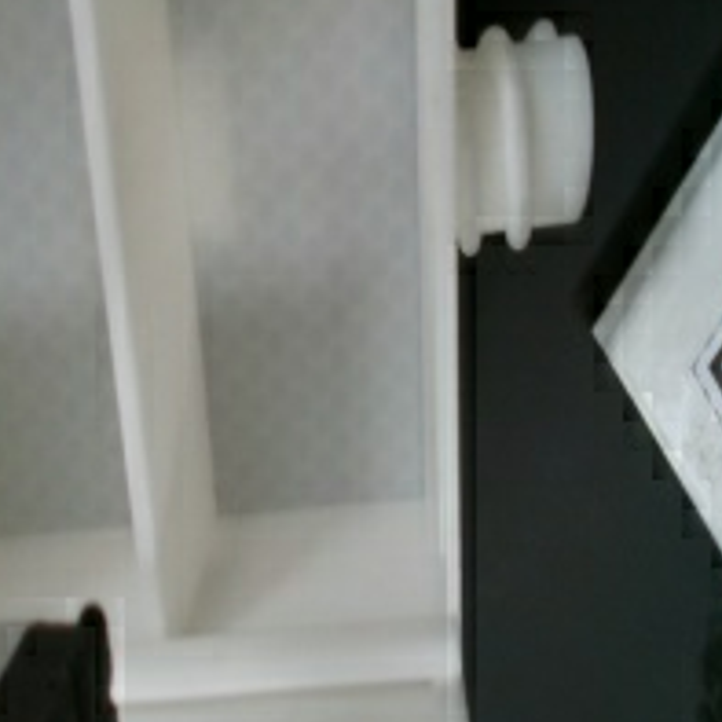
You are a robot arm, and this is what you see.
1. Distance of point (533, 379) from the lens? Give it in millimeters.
around 154mm
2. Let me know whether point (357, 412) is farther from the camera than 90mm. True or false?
true
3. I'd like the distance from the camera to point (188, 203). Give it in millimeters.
around 146mm
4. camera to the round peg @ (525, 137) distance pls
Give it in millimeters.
around 106mm
